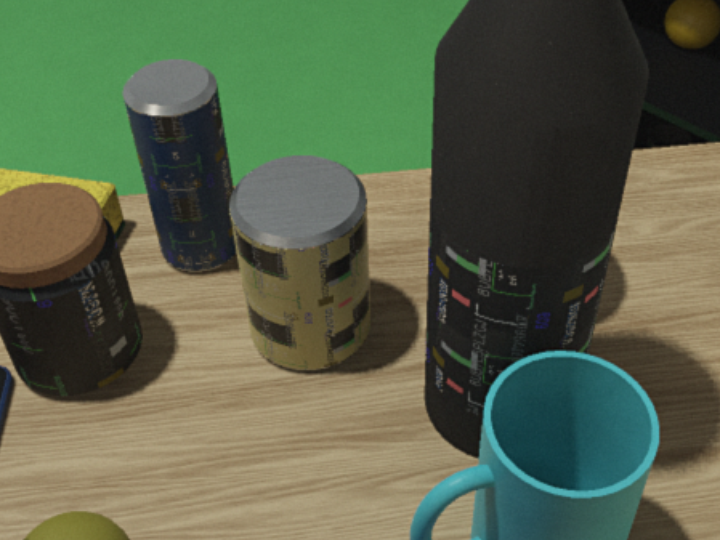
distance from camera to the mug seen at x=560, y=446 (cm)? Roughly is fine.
49cm.
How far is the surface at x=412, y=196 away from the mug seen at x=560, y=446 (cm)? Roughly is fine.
25cm.
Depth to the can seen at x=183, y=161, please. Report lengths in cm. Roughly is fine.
56cm.
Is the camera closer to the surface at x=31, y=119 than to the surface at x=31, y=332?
No.
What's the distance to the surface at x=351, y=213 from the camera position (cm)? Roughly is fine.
51cm.
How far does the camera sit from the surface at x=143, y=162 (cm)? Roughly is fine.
58cm.
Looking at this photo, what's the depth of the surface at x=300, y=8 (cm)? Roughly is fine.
214cm.
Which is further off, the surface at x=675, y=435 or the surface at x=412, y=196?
The surface at x=412, y=196.
